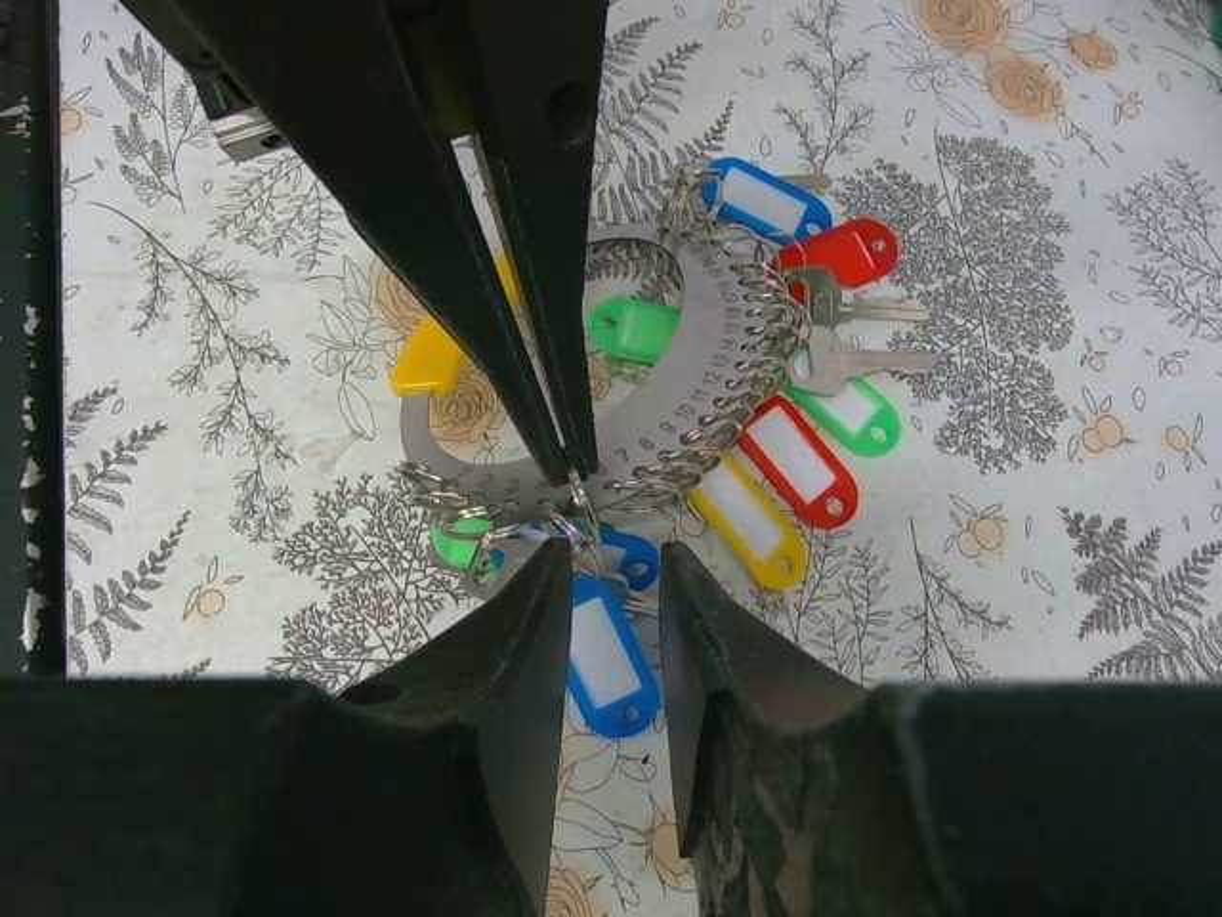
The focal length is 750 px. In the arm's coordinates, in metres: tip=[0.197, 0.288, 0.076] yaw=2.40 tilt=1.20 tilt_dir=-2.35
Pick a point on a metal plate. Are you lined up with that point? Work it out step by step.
Metal plate: pixel (646, 425)
Spot straight below the gripper: (599, 603)
Offset right in the image ≈ 0.010 m
Offset up in the image ≈ 0.041 m
Image right, in the arm's axes = (cos(yaw), sin(yaw)) = (cos(2.40), sin(2.40)) = (-0.737, 0.675)
Image up, in the arm's axes = (-sin(yaw), cos(yaw)) = (-0.675, -0.737)
Move = offset right × image right + offset up × image up = 0.010 × (-0.737, 0.675) + 0.041 × (-0.675, -0.737) = (-0.035, -0.023) m
New position = tip + move = (0.197, 0.288) + (-0.035, -0.023) = (0.162, 0.265) m
Distance to move = √((-0.035)² + (-0.023)²) = 0.042 m
Lined up (within 0.02 m)? 0.042 ≥ 0.02, so no
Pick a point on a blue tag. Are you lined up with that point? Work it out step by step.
Blue tag: pixel (783, 211)
Spot straight below the gripper: (599, 603)
Offset right in the image ≈ 0.060 m
Offset up in the image ≈ 0.130 m
Image right, in the arm's axes = (cos(yaw), sin(yaw)) = (cos(2.40), sin(2.40)) = (-0.737, 0.675)
Image up, in the arm's axes = (-sin(yaw), cos(yaw)) = (-0.675, -0.737)
Move = offset right × image right + offset up × image up = 0.060 × (-0.737, 0.675) + 0.130 × (-0.675, -0.737) = (-0.132, -0.055) m
New position = tip + move = (0.197, 0.288) + (-0.132, -0.055) = (0.065, 0.233) m
Distance to move = √((-0.132)² + (-0.055)²) = 0.143 m
Lined up (within 0.02 m)? 0.143 ≥ 0.02, so no
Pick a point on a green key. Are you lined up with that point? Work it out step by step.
Green key: pixel (631, 329)
Spot straight below the gripper: (599, 603)
Offset right in the image ≈ 0.009 m
Offset up in the image ≈ 0.086 m
Image right, in the arm's axes = (cos(yaw), sin(yaw)) = (cos(2.40), sin(2.40)) = (-0.737, 0.675)
Image up, in the arm's axes = (-sin(yaw), cos(yaw)) = (-0.675, -0.737)
Move = offset right × image right + offset up × image up = 0.009 × (-0.737, 0.675) + 0.086 × (-0.675, -0.737) = (-0.065, -0.057) m
New position = tip + move = (0.197, 0.288) + (-0.065, -0.057) = (0.132, 0.231) m
Distance to move = √((-0.065)² + (-0.057)²) = 0.086 m
Lined up (within 0.02 m)? 0.086 ≥ 0.02, so no
